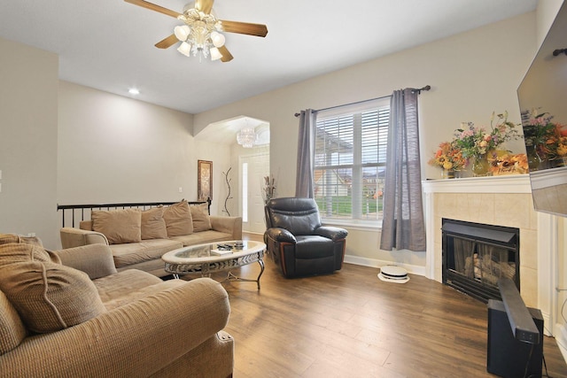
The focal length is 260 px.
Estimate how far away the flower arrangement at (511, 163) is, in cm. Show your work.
Edge pixels: (490, 164), (527, 162)
Physical span ≈ 35.0 cm
Span in pixels = √((527 − 490)² + (164 − 162)²) = 37 px
Distance from the camera = focal length × physical span ÷ span in pixels = 260 × 35.0 ÷ 37 = 245.9 cm
